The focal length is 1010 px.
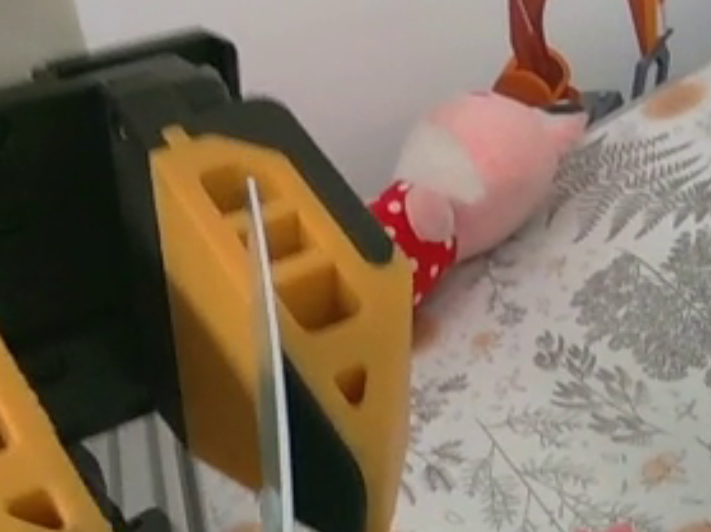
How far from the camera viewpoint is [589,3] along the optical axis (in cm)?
74.5

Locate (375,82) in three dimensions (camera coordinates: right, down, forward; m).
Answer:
(0.014, -0.130, 0.729)

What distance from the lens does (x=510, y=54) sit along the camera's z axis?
29.40 inches

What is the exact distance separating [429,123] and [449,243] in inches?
3.01

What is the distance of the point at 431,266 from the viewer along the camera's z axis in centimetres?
59.4

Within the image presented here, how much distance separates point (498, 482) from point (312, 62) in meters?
0.351

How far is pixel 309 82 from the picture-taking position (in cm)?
71.6

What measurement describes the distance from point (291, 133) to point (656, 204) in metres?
0.472

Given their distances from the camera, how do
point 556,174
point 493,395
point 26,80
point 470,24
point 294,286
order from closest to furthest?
point 294,286, point 26,80, point 493,395, point 556,174, point 470,24

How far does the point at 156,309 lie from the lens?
0.170 metres

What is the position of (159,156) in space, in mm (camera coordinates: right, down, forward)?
(-30, -16, 151)

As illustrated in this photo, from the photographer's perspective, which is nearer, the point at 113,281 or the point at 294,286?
the point at 294,286

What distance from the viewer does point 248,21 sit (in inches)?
27.01

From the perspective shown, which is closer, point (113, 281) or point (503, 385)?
point (113, 281)

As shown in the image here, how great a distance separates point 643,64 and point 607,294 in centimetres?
29.1

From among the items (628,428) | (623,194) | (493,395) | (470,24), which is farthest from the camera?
(470,24)

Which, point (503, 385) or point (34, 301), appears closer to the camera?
point (34, 301)

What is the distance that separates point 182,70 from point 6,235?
0.041 metres

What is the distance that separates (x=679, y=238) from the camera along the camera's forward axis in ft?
1.844

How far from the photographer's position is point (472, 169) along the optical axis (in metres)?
0.583

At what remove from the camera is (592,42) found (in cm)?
75.9

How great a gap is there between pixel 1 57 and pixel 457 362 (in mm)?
428

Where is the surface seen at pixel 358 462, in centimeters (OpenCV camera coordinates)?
(0.0, 2.4, 12.4)
